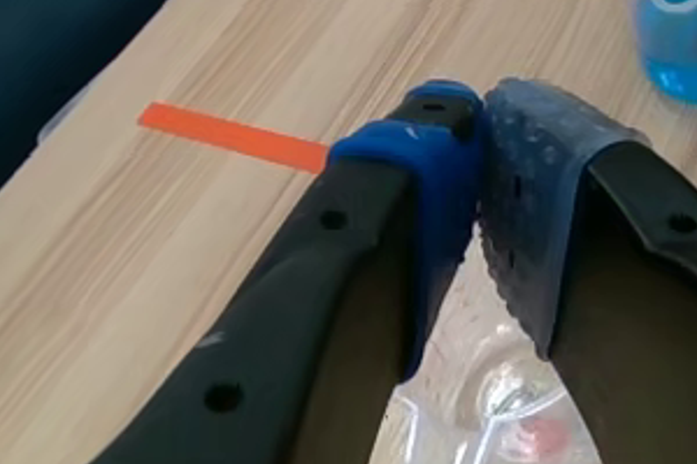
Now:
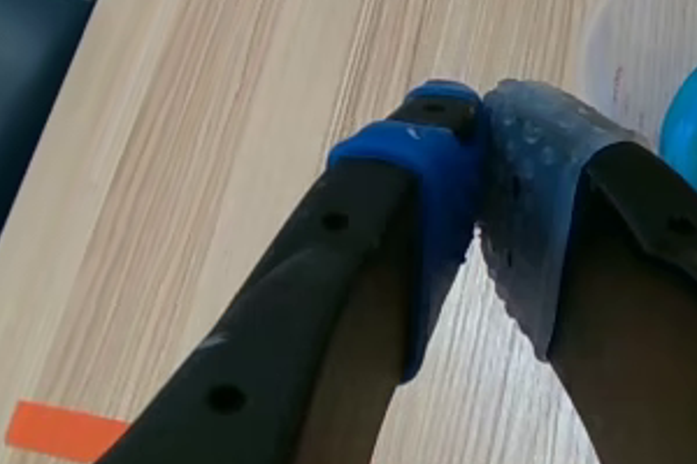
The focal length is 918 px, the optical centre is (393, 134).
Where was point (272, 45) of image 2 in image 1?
out of view
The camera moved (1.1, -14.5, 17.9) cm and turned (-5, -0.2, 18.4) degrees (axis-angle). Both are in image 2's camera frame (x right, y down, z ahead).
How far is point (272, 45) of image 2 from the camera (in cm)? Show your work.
Same point in image 1: out of view, so can't triangulate
Estimated depth ≈ 44.5 cm
